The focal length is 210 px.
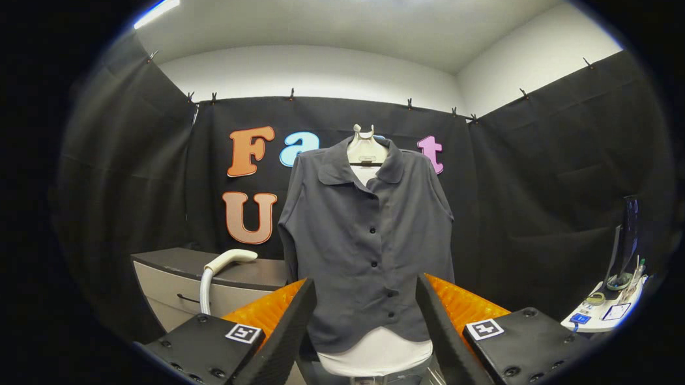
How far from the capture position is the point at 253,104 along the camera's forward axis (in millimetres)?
1239

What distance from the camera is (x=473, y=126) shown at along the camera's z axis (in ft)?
4.57

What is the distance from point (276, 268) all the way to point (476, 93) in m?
2.53

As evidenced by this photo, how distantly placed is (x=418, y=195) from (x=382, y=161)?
0.493 feet

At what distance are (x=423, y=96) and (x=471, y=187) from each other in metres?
1.31

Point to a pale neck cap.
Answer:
(364, 132)

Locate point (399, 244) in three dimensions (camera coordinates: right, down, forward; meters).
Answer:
(0.145, 0.155, 0.520)

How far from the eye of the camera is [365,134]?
630 mm

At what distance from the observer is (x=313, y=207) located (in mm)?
533

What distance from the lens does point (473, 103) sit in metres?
1.83

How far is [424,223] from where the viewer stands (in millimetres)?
537

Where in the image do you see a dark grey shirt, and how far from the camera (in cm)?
(367, 237), 51.4 cm

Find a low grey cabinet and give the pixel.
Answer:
(172,285)

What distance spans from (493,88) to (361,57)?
1.48m

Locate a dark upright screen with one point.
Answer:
[626, 237]

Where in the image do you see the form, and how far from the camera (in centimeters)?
(376, 352), 40.6 centimeters

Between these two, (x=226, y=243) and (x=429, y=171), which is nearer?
(x=429, y=171)

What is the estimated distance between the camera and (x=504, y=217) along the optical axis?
1.09 m

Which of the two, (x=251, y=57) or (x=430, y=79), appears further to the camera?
(x=430, y=79)

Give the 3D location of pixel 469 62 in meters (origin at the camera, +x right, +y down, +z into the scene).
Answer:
(1.497, -1.858, 1.797)

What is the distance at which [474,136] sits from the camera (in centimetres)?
136.8

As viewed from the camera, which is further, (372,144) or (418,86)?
(418,86)

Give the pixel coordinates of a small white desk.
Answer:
[602, 317]
